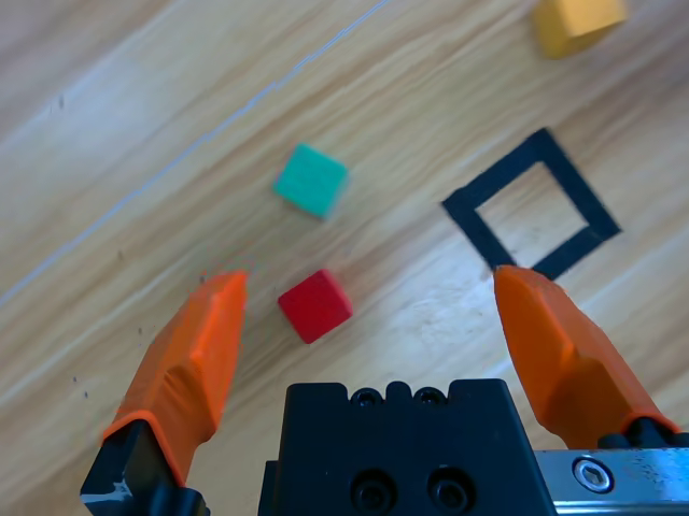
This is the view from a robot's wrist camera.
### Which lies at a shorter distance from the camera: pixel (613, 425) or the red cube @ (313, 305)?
Pixel (613, 425)

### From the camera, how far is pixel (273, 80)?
Around 13.2 in

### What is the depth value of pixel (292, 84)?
Around 13.2 in

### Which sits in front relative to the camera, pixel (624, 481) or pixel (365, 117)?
Pixel (624, 481)

